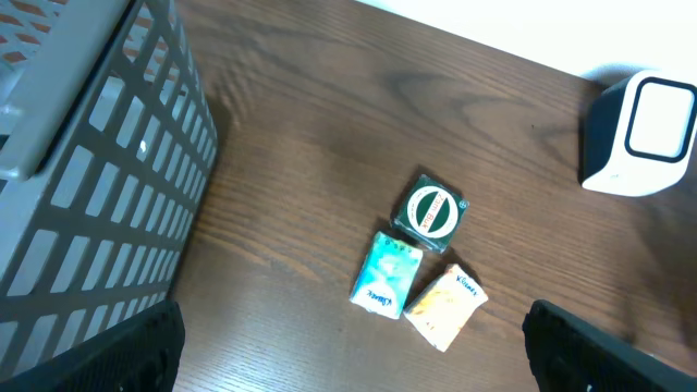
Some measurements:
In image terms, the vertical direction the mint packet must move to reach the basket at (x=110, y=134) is up.
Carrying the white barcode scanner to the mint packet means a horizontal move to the left in the frame.
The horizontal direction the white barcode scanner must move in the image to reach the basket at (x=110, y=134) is left.
